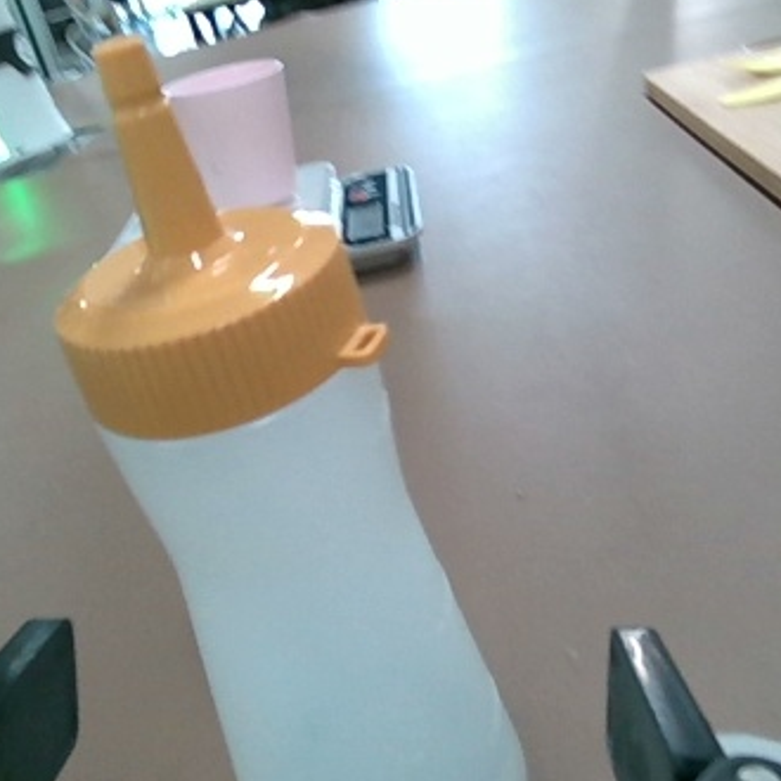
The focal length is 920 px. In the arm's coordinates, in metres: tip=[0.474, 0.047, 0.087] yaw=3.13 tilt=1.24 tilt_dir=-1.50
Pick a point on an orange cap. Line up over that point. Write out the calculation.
Orange cap: at (211, 320)
Spot straight below the gripper: (350, 644)
Gap right in the picture ~ -0.004 m
Gap up in the picture ~ 0.005 m
Picture right, in the arm's axes = (cos(yaw), sin(yaw)) = (cos(3.13), sin(3.13)) = (-1.000, 0.012)
Picture up, in the arm's axes = (-sin(yaw), cos(yaw)) = (-0.012, -1.000)
Move = gap right * picture right + gap up * picture up = -0.004 * (-1.000, 0.012) + 0.005 * (-0.012, -1.000) = (0.004, -0.005) m
Target = tip + move = (0.474, 0.047) + (0.004, -0.005) = (0.478, 0.042) m
Distance to move = sqrt(0.004**2 + (-0.005)**2) = 0.006 m
Lined up before moving (within 0.02 m)? 0.006 < 0.02, so yes
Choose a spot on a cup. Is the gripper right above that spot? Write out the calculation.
Cup: at (233, 105)
Spot straight below the gripper: (350, 644)
Gap right in the picture ~ -0.088 m
Gap up in the picture ~ 0.423 m
Picture right, in the arm's axes = (cos(yaw), sin(yaw)) = (cos(3.13), sin(3.13)) = (-1.000, 0.012)
Picture up, in the arm's axes = (-sin(yaw), cos(yaw)) = (-0.012, -1.000)
Move = gap right * picture right + gap up * picture up = -0.088 * (-1.000, 0.012) + 0.423 * (-0.012, -1.000) = (0.083, -0.424) m
Target = tip + move = (0.474, 0.047) + (0.083, -0.424) = (0.557, -0.377) m
Distance to move = sqrt(0.083**2 + (-0.424)**2) = 0.432 m
Lined up (within 0.02 m)? 0.432 >= 0.02, so no
